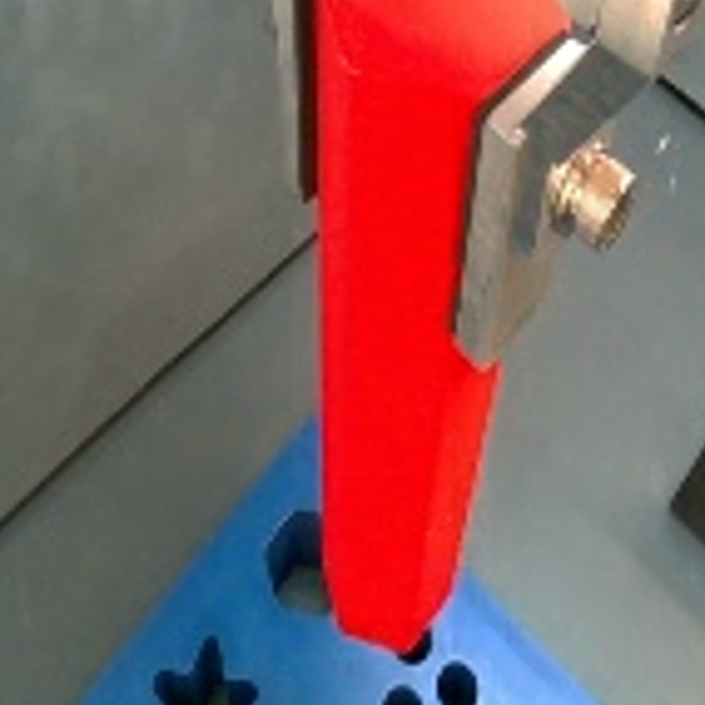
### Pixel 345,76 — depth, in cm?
12.5 cm

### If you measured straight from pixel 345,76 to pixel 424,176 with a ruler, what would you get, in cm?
1.8 cm

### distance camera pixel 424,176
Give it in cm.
13.1 cm

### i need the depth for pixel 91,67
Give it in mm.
428 mm

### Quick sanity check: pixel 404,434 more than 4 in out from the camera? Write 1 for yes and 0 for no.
1

